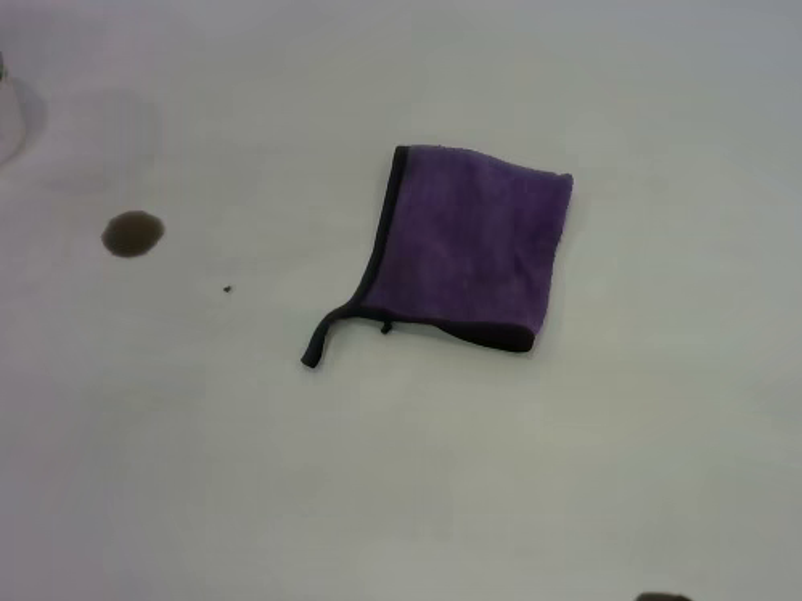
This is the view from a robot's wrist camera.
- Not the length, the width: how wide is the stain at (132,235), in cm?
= 3.4
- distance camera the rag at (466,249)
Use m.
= 0.572
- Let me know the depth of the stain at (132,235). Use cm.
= 58.7
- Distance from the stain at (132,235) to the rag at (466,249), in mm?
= 200
